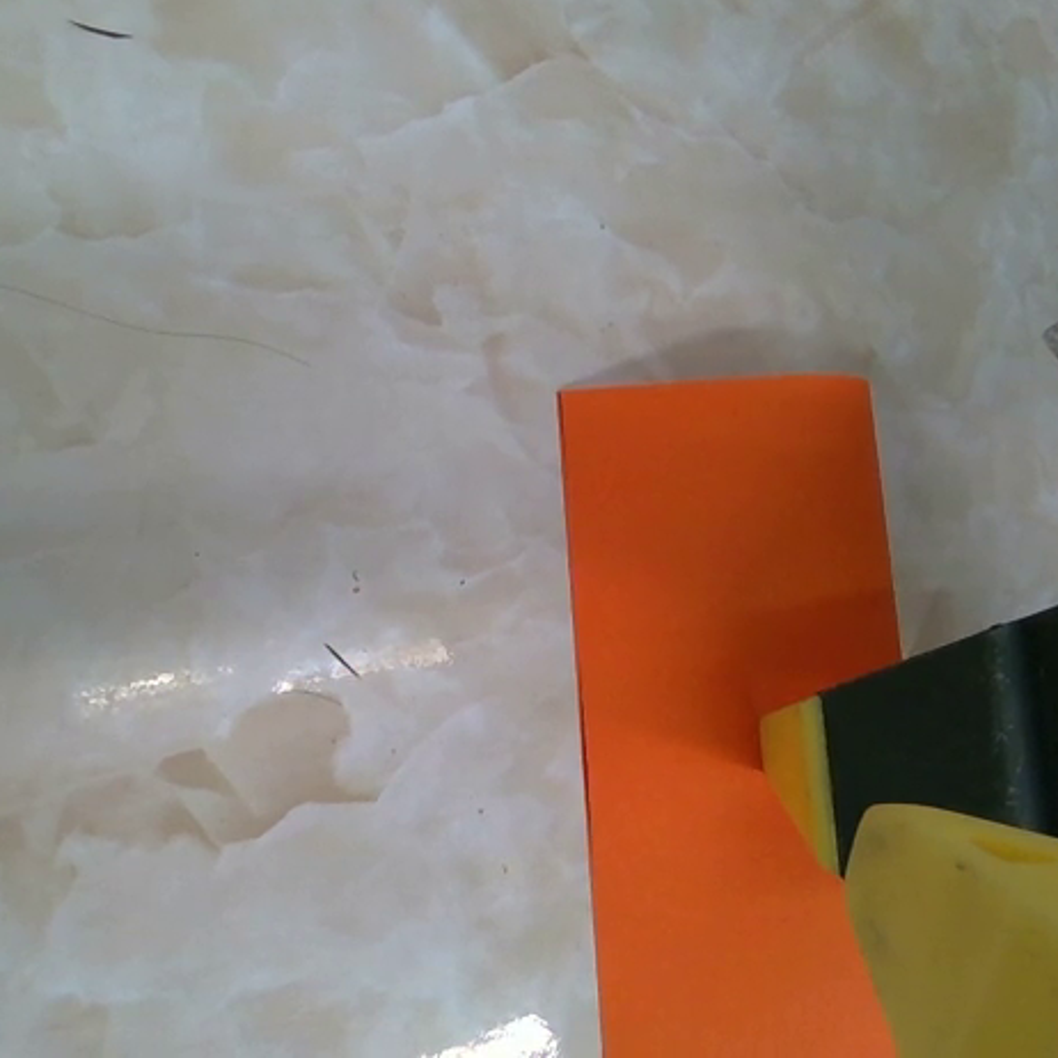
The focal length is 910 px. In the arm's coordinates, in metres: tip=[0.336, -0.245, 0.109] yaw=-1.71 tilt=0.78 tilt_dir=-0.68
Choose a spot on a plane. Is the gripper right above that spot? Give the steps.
Plane: pixel (713, 603)
Where the gripper would land: (182, 771)
Gap right in the image ≈ 0.137 m
Gap up in the image ≈ 0.039 m
Image right, in the arm's axes = (cos(yaw), sin(yaw)) = (cos(-1.71), sin(-1.71)) = (-0.139, -0.990)
Image up, in the arm's axes = (-sin(yaw), cos(yaw)) = (0.990, -0.139)
Move = gap right × image right + gap up × image up = 0.137 × (-0.139, -0.990) + 0.039 × (0.990, -0.139) = (0.020, -0.141) m
Goal = tip + move = (0.336, -0.245) + (0.020, -0.141) = (0.356, -0.386) m
Distance to move = √(0.020² + (-0.141)²) = 0.142 m
Lined up (within 0.02 m)? 0.142 ≥ 0.02, so no
